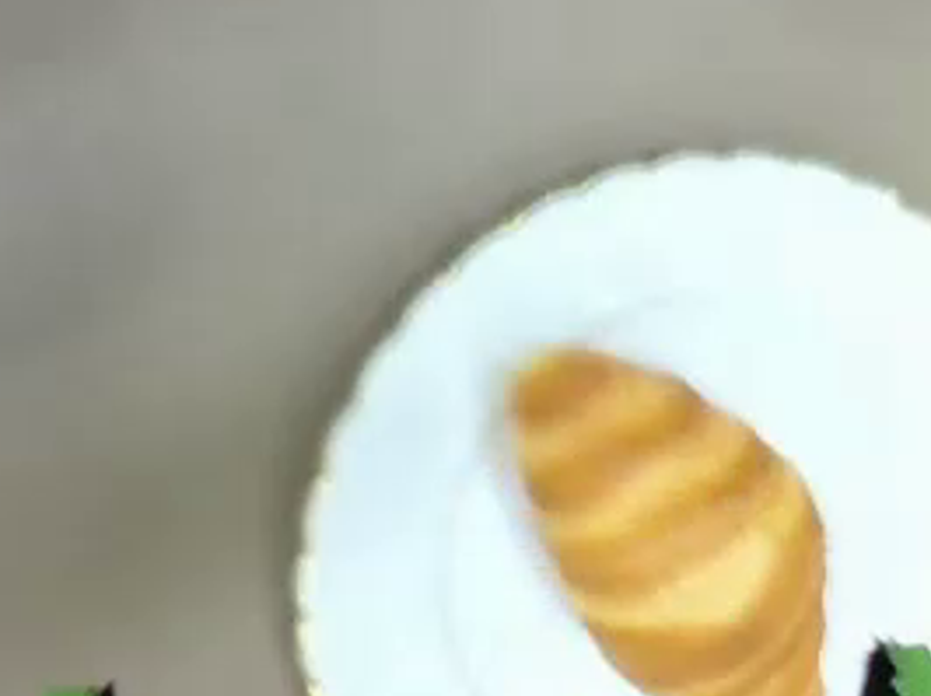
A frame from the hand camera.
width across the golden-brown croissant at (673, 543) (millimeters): 68
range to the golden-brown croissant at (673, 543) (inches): 12
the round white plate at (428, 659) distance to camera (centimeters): 33
